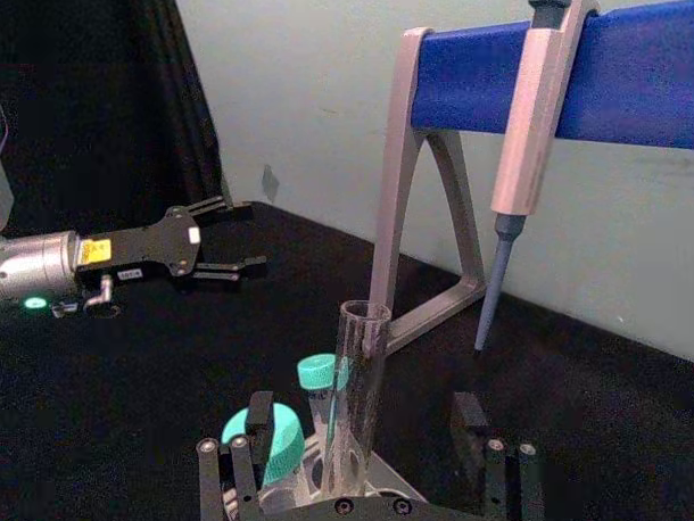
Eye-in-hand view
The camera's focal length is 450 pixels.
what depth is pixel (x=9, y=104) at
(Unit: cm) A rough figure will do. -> 77 cm
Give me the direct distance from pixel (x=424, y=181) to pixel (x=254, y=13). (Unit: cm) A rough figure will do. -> 40 cm
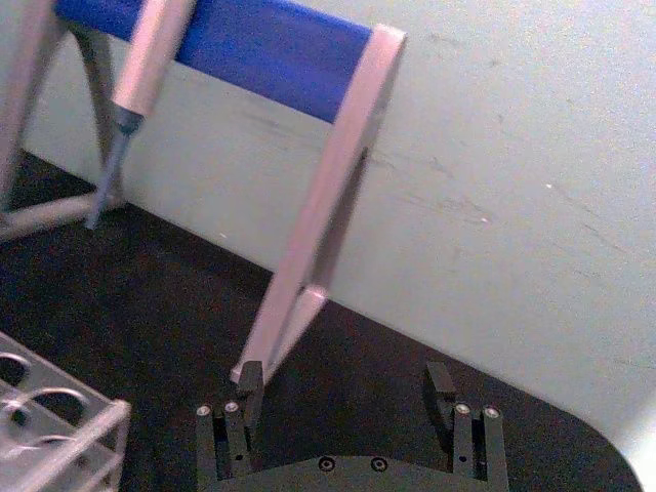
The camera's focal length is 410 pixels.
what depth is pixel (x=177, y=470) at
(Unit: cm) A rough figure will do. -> 24 cm
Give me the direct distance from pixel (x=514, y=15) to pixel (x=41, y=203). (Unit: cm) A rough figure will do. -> 51 cm
